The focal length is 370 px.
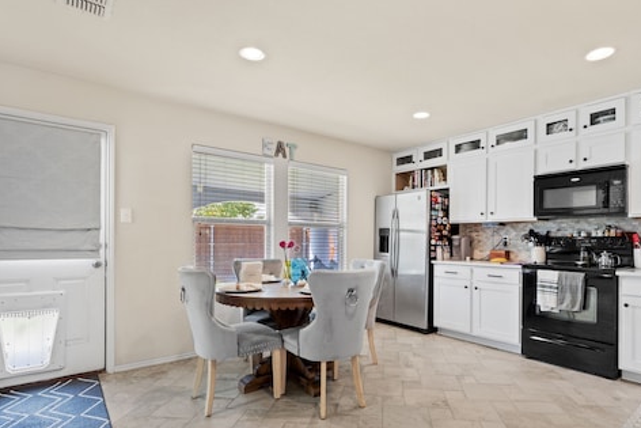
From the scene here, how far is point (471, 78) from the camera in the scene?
2927mm

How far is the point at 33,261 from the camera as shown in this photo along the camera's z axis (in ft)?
9.83

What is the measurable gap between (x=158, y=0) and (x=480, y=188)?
11.3 feet

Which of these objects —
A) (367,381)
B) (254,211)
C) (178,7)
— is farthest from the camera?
(254,211)

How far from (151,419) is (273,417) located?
2.50ft

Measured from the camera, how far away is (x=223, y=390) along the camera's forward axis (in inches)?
107

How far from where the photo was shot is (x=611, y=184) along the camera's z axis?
10.2 feet

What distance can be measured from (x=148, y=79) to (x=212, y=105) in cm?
63

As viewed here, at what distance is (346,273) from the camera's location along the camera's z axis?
2218 millimetres

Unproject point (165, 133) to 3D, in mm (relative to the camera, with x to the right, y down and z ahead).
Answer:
(-1411, -718, 3576)

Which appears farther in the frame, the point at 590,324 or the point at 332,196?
the point at 332,196

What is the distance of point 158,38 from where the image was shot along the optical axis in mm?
2542

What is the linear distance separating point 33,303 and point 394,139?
12.9 ft

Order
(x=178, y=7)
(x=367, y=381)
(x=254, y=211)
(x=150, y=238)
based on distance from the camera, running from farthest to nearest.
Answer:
(x=254, y=211), (x=150, y=238), (x=367, y=381), (x=178, y=7)

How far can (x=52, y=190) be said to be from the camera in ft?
9.96

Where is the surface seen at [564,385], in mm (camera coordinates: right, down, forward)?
(1930, 1355, 2709)

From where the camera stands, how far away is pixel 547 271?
321 cm

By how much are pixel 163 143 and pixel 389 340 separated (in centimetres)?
305

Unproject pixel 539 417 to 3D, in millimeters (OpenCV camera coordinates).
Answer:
(1415, 1314, 2202)

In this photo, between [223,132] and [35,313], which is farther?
[223,132]

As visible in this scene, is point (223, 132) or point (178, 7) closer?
point (178, 7)

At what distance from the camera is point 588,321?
2.97m

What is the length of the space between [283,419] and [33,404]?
68.6 inches
